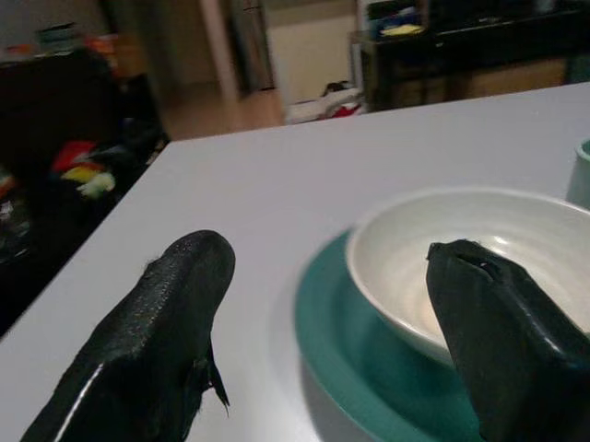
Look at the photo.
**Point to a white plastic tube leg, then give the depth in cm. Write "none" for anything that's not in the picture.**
none

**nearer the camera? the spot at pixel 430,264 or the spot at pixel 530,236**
The nearer one is the spot at pixel 430,264.

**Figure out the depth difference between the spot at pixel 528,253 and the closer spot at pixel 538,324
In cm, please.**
It's 17.7cm farther away.

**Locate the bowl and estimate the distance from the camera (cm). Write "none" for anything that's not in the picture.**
406,253, 24.8cm

